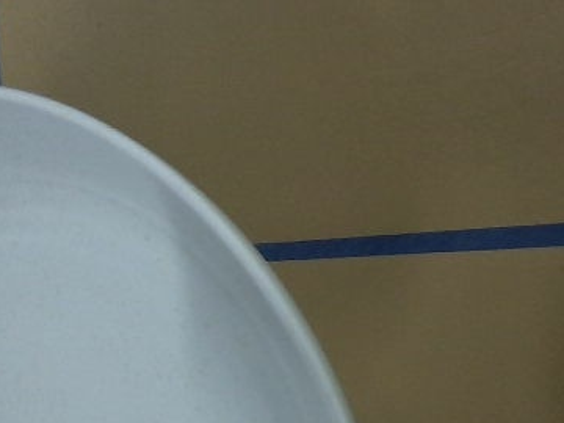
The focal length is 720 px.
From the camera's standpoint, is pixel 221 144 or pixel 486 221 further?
pixel 221 144

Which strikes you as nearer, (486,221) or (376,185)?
(486,221)

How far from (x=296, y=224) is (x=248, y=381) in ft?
0.657

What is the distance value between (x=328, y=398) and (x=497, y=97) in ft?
0.657

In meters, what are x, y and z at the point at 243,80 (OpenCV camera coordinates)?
(-0.020, -0.069, 0.382)

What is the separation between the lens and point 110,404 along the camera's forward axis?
18.0 cm

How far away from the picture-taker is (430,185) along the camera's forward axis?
1.089ft

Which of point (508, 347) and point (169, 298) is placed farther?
point (508, 347)

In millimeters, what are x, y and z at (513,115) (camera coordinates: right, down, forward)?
(101, -42, 312)

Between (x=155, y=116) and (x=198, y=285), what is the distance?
25.4 cm

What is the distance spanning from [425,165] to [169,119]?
0.151 metres

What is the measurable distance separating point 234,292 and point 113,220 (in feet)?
0.114

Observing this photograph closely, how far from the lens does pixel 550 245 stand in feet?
1.001

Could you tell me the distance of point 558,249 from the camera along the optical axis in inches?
11.96

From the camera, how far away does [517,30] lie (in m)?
0.311

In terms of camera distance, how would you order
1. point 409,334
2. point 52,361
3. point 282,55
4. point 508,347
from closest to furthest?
1. point 52,361
2. point 508,347
3. point 409,334
4. point 282,55

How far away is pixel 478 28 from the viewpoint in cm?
32.0

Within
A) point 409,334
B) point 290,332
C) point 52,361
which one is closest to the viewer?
point 290,332

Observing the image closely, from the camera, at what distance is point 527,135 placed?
0.309m

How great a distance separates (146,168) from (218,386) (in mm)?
54

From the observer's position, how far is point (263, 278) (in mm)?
168

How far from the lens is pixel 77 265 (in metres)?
0.182

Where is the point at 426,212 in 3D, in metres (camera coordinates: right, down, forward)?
(0.067, 0.000, 0.333)
